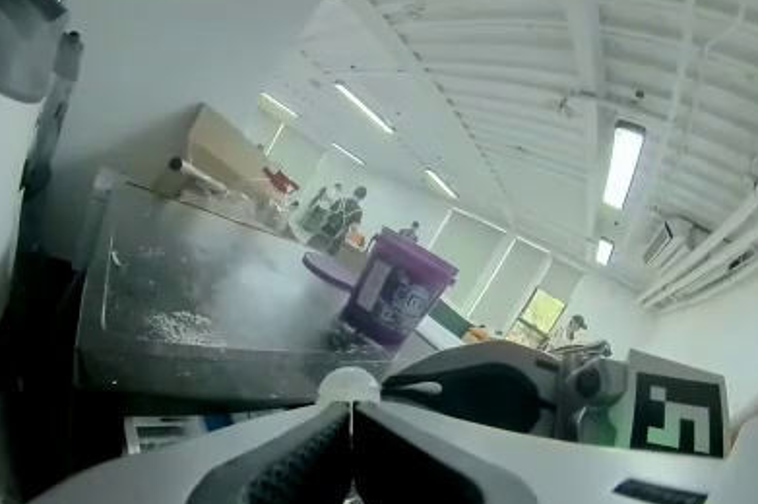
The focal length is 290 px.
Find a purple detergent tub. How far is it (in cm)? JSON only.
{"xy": [400, 283], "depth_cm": 46.8}
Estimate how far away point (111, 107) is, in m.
1.01
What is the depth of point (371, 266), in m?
0.51
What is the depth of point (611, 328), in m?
3.36
